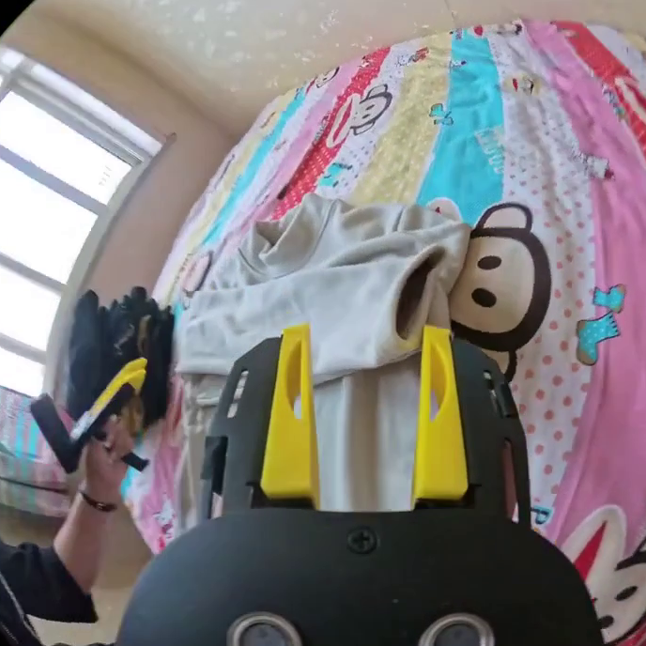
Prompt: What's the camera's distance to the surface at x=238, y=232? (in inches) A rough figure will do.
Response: 24 in

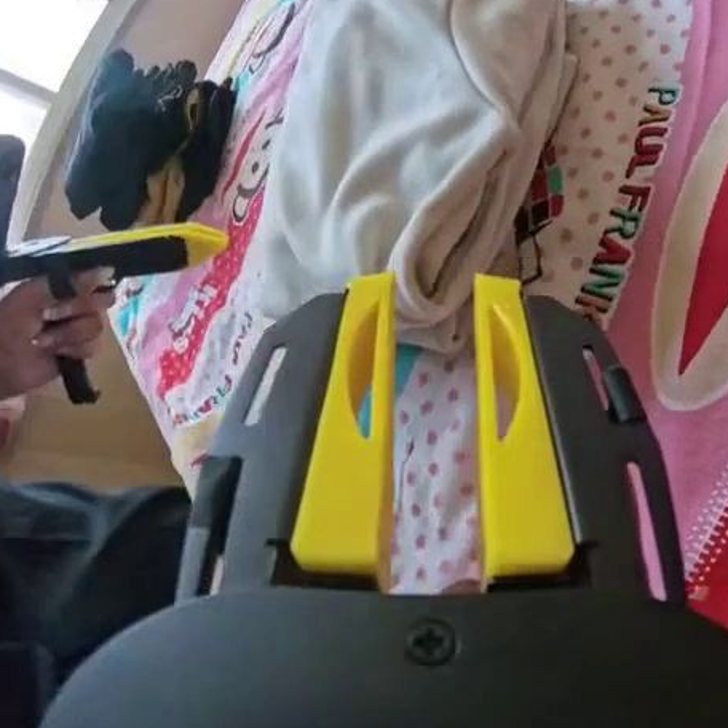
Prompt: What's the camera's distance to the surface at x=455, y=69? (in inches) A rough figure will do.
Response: 9 in

